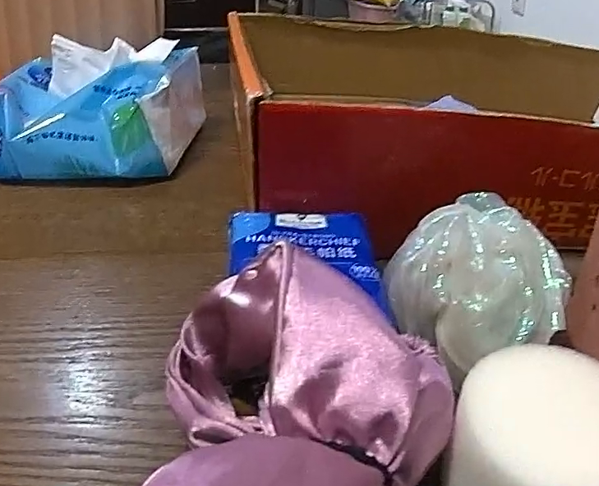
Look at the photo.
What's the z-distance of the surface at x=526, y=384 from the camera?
16 centimeters from the camera.

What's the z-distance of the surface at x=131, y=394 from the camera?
19 centimeters from the camera.

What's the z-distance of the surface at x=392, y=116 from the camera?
23 centimeters from the camera.

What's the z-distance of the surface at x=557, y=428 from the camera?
14 centimeters from the camera.

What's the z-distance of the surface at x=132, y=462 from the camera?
17 centimeters from the camera.

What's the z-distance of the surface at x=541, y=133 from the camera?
24 centimeters from the camera.

